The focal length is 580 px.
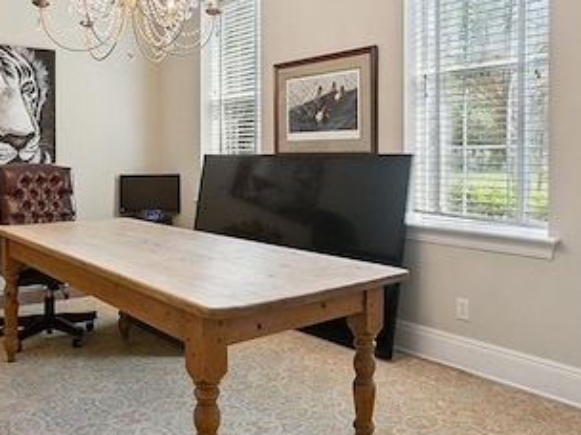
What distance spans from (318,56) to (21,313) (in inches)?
109

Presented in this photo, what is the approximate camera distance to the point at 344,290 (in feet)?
6.58

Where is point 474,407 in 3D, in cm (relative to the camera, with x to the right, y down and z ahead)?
(80, 85, 296)

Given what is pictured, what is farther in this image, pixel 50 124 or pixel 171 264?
pixel 50 124

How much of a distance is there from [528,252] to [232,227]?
6.44 feet

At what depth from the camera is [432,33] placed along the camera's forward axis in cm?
350

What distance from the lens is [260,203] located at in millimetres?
4193

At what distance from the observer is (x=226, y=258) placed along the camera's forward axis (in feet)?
7.94

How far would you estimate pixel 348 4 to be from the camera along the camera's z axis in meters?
3.81

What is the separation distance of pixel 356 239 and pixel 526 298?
92cm

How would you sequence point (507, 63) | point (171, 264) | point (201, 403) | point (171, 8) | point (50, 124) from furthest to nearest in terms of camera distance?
point (50, 124) > point (507, 63) > point (171, 8) > point (171, 264) > point (201, 403)

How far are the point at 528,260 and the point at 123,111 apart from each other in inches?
144

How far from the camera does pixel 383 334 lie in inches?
140

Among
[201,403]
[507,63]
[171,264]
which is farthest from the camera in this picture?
[507,63]

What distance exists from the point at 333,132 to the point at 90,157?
2382 millimetres

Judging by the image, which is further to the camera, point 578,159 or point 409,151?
point 409,151

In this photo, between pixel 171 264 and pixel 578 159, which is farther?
pixel 578 159

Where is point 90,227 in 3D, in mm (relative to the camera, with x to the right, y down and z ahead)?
(-1130, 62, 3168)

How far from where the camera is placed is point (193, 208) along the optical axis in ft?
17.1

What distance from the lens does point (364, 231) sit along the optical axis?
3637 mm

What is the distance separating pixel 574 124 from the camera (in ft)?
9.76

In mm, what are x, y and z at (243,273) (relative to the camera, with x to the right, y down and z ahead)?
(-180, 198, 2126)

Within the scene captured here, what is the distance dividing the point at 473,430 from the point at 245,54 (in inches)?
123
